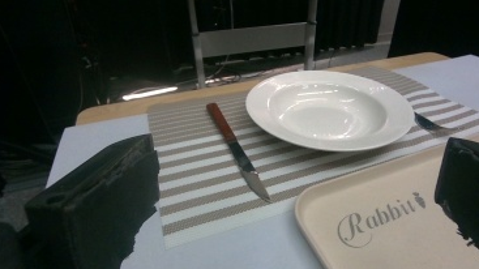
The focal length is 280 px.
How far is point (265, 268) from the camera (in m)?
0.219
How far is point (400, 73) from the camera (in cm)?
54.7
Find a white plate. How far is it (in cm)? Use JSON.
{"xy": [330, 111], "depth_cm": 40.7}
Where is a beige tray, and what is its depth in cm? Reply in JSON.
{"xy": [388, 250], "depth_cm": 22.9}
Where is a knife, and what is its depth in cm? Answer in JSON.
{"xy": [249, 174], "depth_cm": 30.5}
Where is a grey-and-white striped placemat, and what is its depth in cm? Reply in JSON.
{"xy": [209, 204], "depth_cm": 27.2}
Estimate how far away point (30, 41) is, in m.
1.041
